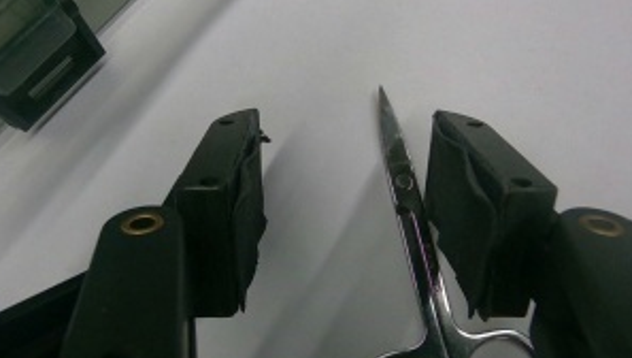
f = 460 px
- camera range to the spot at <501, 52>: 122 millimeters
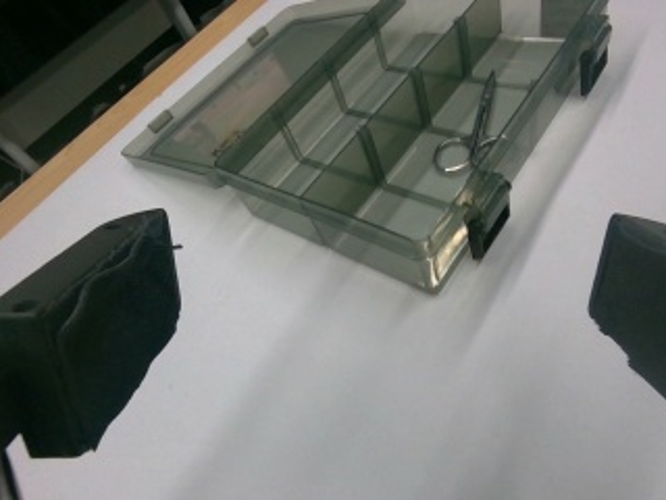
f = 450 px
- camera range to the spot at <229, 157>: 247 millimeters
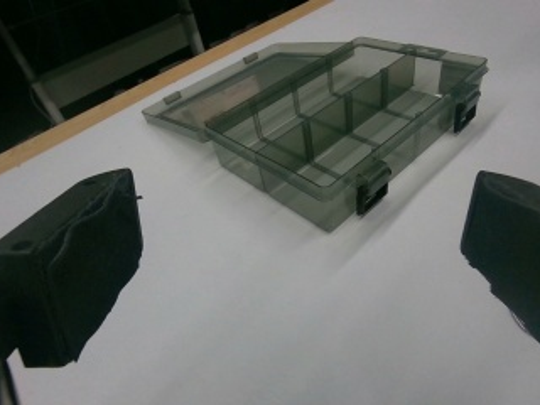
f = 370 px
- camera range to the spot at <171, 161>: 339 millimeters
